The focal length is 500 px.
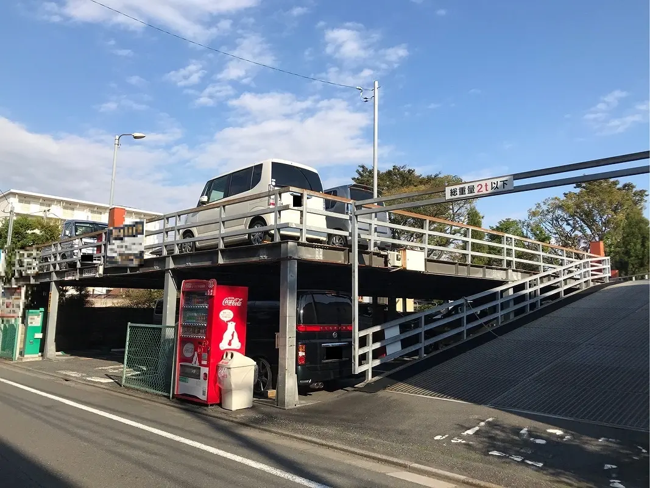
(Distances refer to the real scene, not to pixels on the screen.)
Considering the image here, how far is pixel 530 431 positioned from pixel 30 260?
70.5ft

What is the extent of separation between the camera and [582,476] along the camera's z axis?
5344 millimetres

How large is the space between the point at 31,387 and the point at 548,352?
1236 cm

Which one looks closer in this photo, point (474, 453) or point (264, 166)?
point (474, 453)

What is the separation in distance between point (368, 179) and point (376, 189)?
69.5ft

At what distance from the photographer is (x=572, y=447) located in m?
6.19

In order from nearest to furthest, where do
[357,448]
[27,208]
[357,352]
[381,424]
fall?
[357,448] → [381,424] → [357,352] → [27,208]

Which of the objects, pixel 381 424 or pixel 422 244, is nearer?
pixel 381 424

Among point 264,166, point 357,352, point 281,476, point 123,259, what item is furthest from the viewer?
point 123,259

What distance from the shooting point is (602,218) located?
34.8 meters

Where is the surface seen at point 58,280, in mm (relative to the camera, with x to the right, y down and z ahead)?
(-10532, 1455, 19594)

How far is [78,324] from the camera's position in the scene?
2411 centimetres

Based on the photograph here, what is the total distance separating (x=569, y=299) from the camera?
16.0 metres

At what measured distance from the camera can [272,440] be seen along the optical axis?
7.23 metres

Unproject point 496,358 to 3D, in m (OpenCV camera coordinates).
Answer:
(3.72, 2.48, 10.76)

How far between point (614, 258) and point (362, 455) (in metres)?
23.9

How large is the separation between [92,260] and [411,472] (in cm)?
1500

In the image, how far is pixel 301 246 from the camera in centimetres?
979

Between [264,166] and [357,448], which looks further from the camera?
[264,166]

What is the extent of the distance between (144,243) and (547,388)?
11.2 metres

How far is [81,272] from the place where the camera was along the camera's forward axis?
1780 centimetres

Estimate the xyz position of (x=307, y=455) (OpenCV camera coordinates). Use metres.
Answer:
(-0.23, 2.73, 6.43)

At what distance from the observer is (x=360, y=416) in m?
8.42
